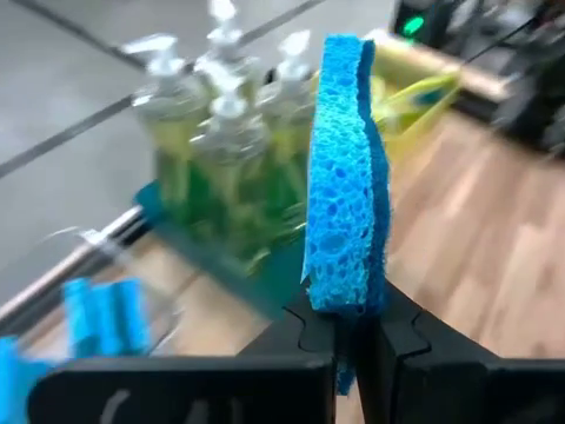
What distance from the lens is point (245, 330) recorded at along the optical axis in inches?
16.58

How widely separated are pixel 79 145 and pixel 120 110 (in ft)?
1.01

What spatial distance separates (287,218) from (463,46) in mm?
2628

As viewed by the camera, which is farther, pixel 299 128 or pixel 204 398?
pixel 299 128

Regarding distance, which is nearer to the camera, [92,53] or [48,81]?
[48,81]

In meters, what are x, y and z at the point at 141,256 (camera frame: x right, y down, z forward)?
(-0.169, 0.054, 0.476)

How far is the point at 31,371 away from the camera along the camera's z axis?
0.31 metres

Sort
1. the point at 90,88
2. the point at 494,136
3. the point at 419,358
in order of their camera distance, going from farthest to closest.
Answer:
the point at 90,88 > the point at 494,136 > the point at 419,358

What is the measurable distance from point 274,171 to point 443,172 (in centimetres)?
33.8

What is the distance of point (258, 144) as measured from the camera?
0.32 meters

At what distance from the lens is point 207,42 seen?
2.54m

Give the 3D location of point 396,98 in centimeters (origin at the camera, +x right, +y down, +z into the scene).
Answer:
(19.6, -19.5, 64.2)

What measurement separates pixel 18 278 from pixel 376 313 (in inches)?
18.43

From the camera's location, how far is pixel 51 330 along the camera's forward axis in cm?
41.0

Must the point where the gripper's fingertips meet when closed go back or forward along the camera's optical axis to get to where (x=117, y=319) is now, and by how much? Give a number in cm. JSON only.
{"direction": "forward", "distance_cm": 20.6}

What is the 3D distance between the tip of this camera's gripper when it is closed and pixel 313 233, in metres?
0.04

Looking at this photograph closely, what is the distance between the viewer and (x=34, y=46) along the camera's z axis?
2.37 m

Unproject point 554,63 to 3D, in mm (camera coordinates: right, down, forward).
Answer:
(422, -231, 555)

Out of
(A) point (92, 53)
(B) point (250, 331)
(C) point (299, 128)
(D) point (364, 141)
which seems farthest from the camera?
(A) point (92, 53)

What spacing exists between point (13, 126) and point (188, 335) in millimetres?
1982

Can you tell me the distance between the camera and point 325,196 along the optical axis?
76 mm

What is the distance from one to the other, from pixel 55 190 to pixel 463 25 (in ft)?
8.64

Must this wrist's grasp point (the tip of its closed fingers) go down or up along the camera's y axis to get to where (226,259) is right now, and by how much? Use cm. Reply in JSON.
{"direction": "down", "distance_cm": 3.1}

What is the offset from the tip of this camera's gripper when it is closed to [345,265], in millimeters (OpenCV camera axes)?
(-7, -10, -37)

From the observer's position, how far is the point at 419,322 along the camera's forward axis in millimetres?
69

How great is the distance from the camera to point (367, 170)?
7.7 centimetres
